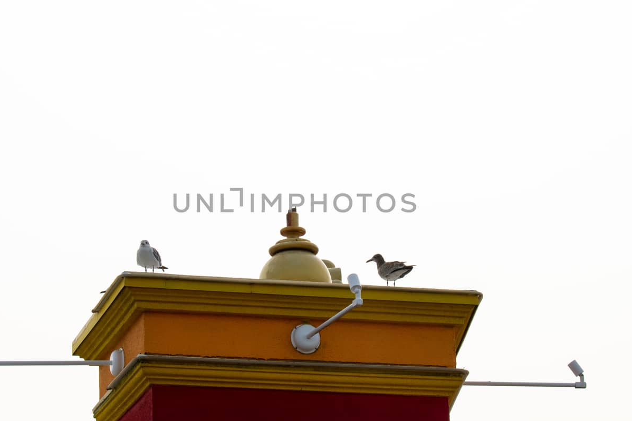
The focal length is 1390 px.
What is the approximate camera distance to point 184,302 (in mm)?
12059

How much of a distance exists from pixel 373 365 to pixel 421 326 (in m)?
0.67

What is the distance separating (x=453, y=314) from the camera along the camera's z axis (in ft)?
41.7

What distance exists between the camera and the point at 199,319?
12140 mm

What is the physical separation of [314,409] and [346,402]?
31 centimetres

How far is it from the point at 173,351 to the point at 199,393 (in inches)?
16.5

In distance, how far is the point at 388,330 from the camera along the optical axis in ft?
41.5

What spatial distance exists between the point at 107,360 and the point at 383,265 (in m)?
4.84

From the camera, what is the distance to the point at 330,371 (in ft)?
40.2

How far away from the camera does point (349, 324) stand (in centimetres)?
1254

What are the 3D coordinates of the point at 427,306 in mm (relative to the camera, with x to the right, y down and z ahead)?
(1015, 879, 12658)

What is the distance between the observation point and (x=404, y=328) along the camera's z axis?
12711 millimetres

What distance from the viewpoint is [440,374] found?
12.5 meters

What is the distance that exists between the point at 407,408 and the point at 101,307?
9.56ft

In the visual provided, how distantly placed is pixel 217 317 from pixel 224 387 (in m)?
0.63

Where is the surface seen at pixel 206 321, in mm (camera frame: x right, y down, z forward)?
(-958, 970, 12149)

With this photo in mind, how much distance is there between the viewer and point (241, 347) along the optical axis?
1213cm

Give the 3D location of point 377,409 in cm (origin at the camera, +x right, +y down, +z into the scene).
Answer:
(55, 177, 1237)
